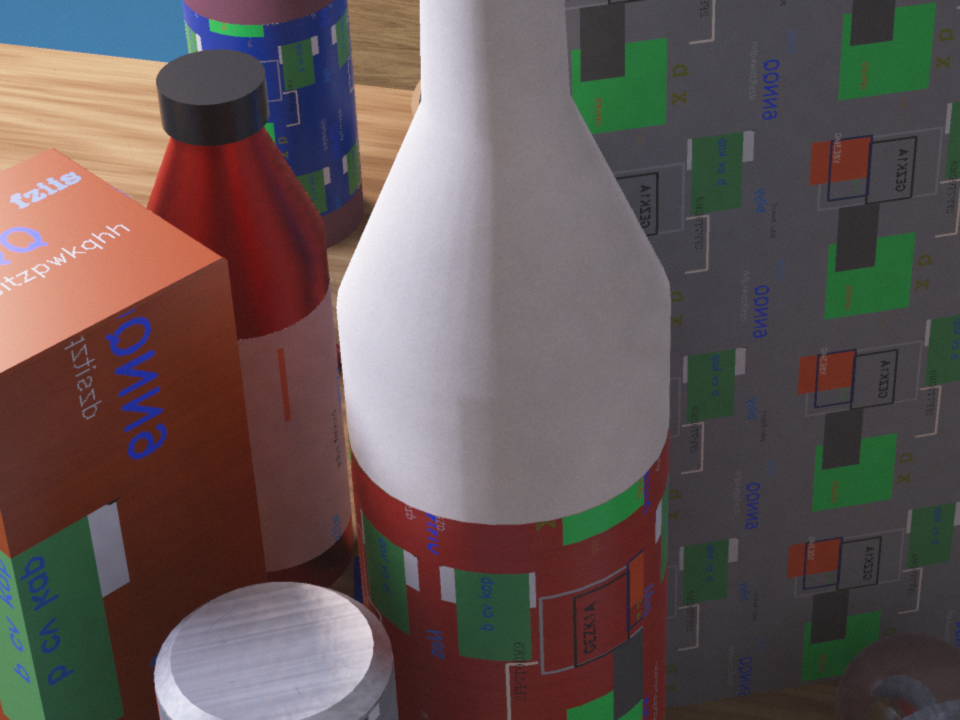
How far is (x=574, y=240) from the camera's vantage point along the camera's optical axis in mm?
497

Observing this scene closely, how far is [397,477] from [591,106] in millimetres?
101

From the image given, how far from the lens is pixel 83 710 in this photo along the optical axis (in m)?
0.563

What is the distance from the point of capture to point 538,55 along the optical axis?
48.0 centimetres

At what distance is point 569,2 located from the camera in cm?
53.5

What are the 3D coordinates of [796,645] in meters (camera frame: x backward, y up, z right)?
(-0.676, -0.083, 0.092)

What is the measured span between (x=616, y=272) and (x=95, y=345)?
0.379 ft

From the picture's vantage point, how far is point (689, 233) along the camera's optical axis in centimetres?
58.1

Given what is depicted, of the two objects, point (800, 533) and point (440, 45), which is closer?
point (440, 45)

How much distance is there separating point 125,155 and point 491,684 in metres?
0.439

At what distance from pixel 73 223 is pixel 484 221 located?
109 mm

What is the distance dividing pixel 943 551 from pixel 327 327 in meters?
0.189

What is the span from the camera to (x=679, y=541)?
0.642m

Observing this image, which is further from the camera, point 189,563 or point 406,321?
point 189,563

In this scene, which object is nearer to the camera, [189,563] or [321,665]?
[321,665]

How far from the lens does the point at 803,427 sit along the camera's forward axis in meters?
0.627

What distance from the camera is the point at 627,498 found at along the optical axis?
1.747 feet

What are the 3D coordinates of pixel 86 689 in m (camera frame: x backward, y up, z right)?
(-0.561, -0.079, -0.095)

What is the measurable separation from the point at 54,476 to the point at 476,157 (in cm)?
12.1

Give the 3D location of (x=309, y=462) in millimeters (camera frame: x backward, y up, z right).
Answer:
(-696, -31, -51)

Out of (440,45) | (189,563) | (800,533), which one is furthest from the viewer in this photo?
(800,533)

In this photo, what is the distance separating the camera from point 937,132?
57.7 centimetres

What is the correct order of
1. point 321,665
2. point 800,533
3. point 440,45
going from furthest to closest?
1. point 800,533
2. point 321,665
3. point 440,45
